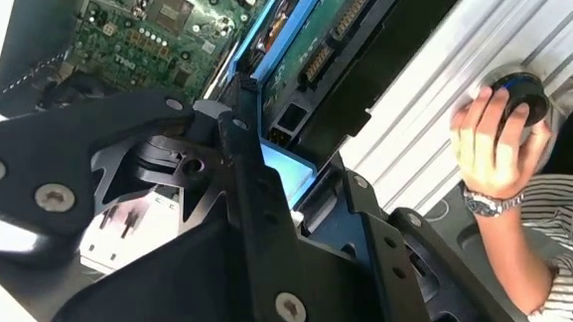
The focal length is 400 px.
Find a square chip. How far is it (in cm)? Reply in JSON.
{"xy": [170, 11], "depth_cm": 44.5}
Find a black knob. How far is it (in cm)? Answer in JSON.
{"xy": [525, 87], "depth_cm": 44.0}
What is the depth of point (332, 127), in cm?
13.1
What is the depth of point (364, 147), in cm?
54.1
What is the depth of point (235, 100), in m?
0.142
